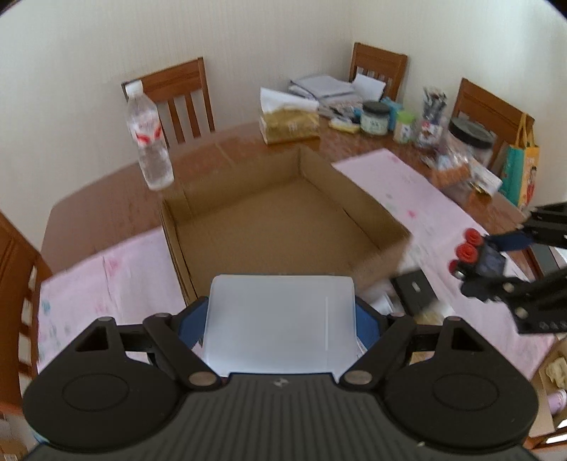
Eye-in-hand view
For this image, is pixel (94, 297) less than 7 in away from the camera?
no
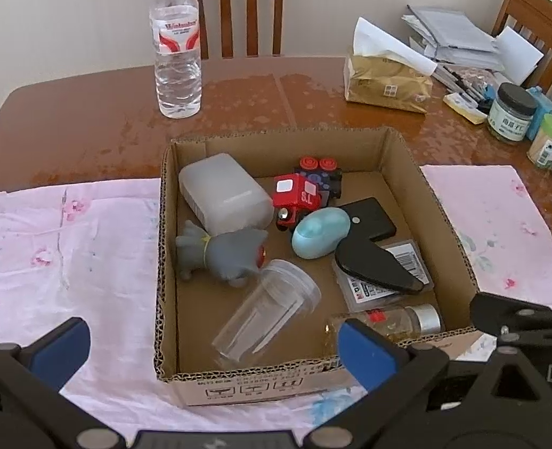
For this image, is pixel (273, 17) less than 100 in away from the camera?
yes
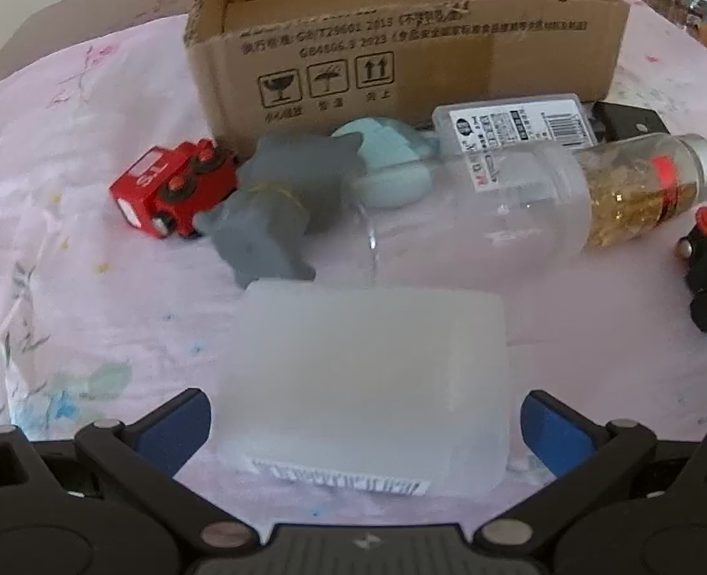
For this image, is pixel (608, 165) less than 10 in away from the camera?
yes
